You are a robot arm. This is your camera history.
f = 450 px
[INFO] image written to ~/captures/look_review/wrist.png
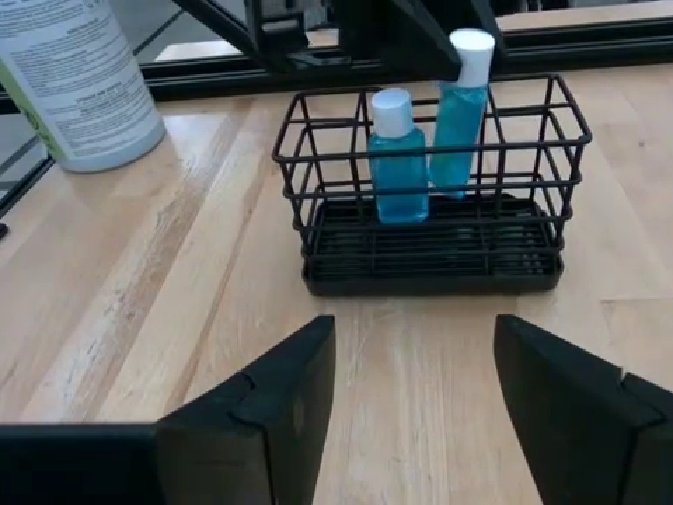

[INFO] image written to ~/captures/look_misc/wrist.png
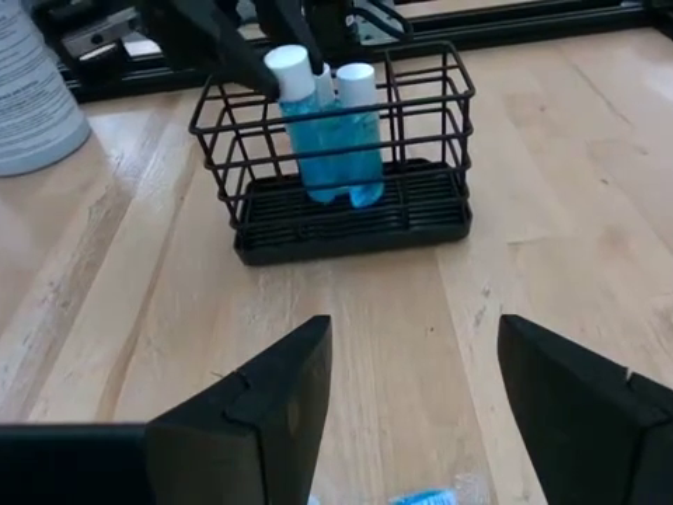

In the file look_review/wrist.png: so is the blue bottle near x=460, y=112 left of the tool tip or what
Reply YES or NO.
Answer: NO
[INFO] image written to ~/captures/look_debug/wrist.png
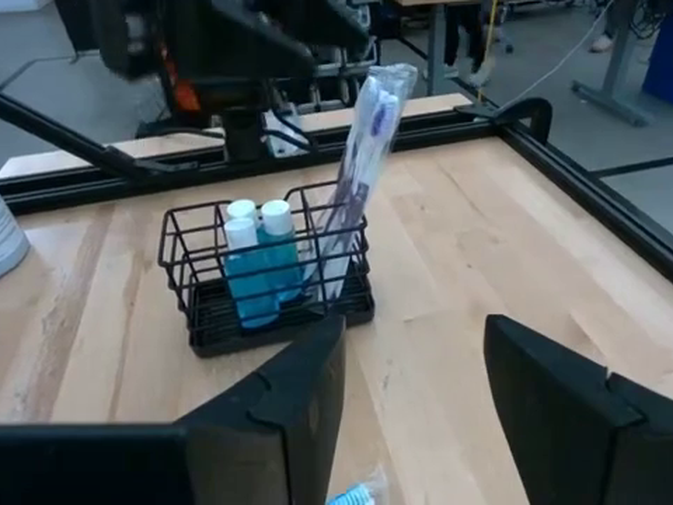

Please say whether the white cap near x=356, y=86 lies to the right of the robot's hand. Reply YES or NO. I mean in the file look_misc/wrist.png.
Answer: NO
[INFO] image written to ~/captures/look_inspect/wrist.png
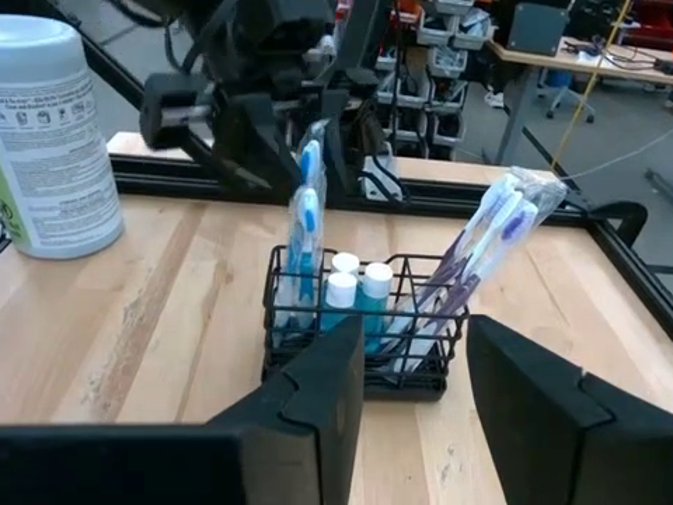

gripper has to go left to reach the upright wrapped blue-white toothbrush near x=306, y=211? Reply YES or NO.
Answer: YES
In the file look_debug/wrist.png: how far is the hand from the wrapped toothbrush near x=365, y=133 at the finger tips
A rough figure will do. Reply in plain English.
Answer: 9 in, roughly.
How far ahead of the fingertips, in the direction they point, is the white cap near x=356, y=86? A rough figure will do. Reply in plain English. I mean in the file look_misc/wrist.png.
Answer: The white cap near x=356, y=86: 7 in.
